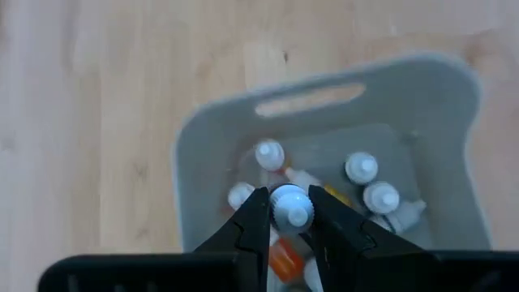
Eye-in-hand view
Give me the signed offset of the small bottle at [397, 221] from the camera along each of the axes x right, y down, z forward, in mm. (83, 44, 159)
